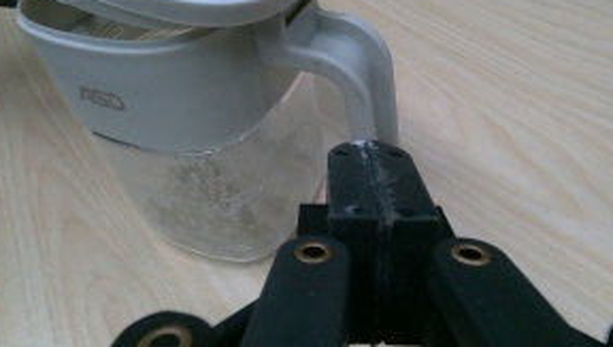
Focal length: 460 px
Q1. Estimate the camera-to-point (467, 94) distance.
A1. 24.1 centimeters

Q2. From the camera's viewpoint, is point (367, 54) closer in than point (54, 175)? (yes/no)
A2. Yes

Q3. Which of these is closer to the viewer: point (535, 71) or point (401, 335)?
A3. Point (401, 335)

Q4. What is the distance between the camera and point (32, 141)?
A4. 25.6 centimeters

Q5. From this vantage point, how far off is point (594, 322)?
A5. 15.8 centimeters

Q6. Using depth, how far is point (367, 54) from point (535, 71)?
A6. 16.6 centimeters

